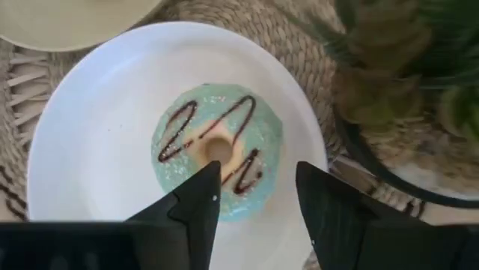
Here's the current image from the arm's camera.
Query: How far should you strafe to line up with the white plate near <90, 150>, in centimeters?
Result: left 12.3 centimeters
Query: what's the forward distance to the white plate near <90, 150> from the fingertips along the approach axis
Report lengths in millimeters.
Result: about 71 millimeters
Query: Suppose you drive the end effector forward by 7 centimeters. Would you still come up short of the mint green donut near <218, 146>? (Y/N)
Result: N
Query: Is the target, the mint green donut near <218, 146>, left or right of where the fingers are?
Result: left
